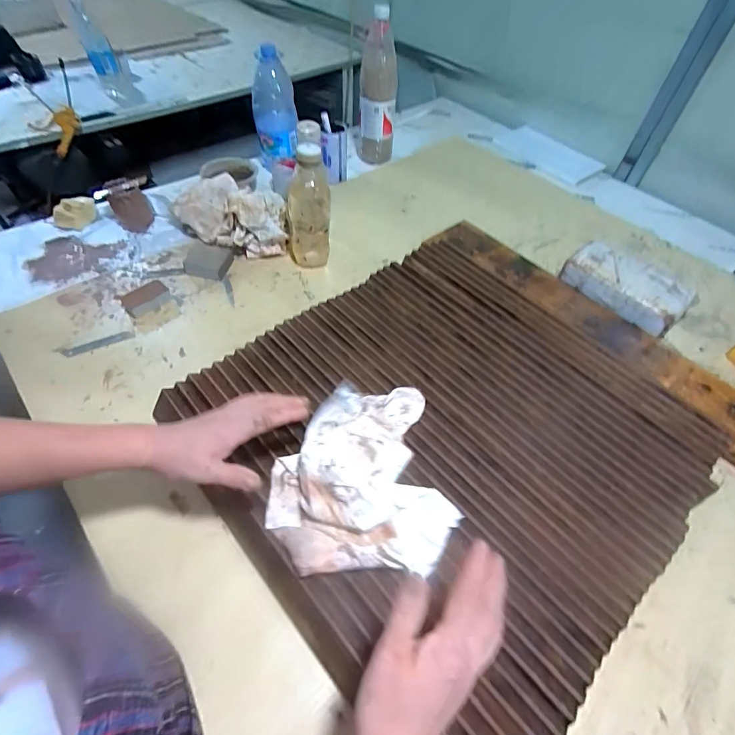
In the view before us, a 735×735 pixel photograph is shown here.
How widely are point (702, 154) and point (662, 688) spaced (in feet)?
3.645

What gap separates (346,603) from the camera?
0.395 m

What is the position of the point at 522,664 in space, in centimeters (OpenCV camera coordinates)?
(14.8, 28.3, 36.9)

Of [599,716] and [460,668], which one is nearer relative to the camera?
[460,668]

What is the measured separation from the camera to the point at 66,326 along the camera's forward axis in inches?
26.19

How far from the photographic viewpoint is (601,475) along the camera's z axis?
0.493 metres

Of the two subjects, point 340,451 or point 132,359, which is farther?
point 132,359

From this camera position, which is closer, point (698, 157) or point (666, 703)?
point (666, 703)

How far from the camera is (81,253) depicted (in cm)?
80.0

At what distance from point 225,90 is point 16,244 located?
81.4cm

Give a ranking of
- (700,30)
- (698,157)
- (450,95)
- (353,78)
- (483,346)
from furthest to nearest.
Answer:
(353,78)
(450,95)
(698,157)
(700,30)
(483,346)

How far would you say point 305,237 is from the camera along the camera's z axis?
0.736 meters

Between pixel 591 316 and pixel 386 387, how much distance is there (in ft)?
1.414

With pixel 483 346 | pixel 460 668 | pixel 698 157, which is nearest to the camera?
pixel 460 668

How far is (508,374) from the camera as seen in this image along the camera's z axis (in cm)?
58.7

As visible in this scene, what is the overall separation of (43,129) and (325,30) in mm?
1096

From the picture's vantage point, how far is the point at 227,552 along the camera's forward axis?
465mm

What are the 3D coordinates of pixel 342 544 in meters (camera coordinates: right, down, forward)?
(-0.025, 0.183, 0.406)

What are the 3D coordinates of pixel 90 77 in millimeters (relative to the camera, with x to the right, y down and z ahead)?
(-869, -912, 1278)

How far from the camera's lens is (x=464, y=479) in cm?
48.4

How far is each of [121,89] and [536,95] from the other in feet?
4.147

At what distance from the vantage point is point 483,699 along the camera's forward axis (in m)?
0.355

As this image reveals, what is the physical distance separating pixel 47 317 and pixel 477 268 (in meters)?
0.747
